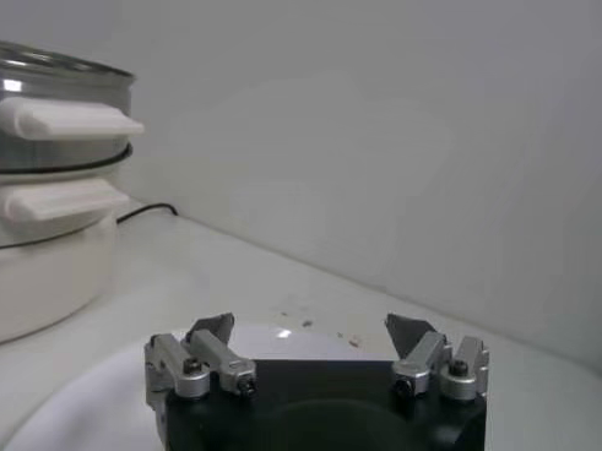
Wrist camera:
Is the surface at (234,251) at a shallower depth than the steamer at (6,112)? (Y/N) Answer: N.
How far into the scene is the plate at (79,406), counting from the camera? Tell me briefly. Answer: Looking through the camera, the plate at (79,406) is about 10.3 in away.
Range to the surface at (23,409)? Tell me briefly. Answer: Relative to the camera, the surface at (23,409) sits at a depth of 10.8 in.
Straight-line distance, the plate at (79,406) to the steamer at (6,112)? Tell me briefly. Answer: Measured in 3D, the distance from the plate at (79,406) to the steamer at (6,112) is 7.7 in.
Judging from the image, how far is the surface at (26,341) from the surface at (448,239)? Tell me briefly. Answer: The distance of the surface at (26,341) from the surface at (448,239) is about 18.8 in.
